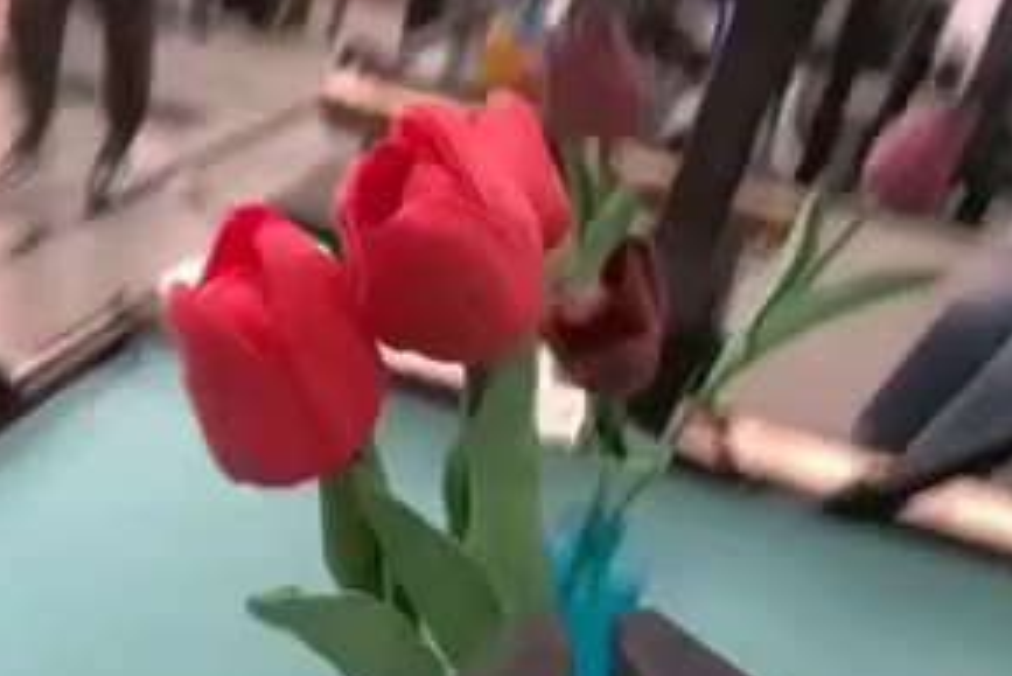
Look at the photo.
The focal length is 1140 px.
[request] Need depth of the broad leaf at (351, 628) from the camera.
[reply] 0.229 metres.
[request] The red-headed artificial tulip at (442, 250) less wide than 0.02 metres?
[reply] No.
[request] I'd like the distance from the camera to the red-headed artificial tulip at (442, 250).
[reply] 0.188 metres.
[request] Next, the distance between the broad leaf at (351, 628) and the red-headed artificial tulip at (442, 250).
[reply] 0.082 metres.
